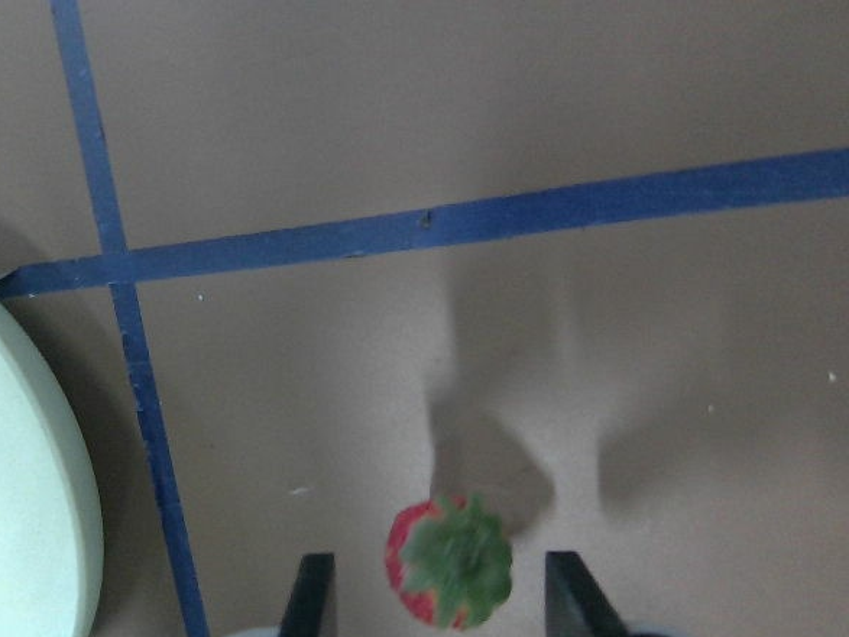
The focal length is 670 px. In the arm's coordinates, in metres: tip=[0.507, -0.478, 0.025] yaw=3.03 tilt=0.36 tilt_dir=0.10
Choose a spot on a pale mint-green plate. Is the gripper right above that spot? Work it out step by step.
Pale mint-green plate: pixel (12, 505)
Going straight down, the gripper lands at: (453, 565)
Error right in the image ~ -0.166 m
Error up in the image ~ -0.011 m (measured in the arm's xy plane; from this camera angle, the point appears above the landing spot)
Image right, in the arm's axes = (cos(yaw), sin(yaw)) = (cos(3.03), sin(3.03)) = (-0.994, 0.111)
Image up, in the arm's axes = (-sin(yaw), cos(yaw)) = (-0.111, -0.994)
Move = error right * image right + error up * image up = -0.166 * (-0.994, 0.111) + (-0.011) * (-0.111, -0.994) = (0.166, -0.007) m
Target = tip + move = (0.507, -0.478) + (0.166, -0.007) = (0.673, -0.485) m
Distance to move = sqrt(0.166**2 + (-0.007)**2) = 0.166 m
Lined up (within 0.02 m)? 0.166 >= 0.02, so no
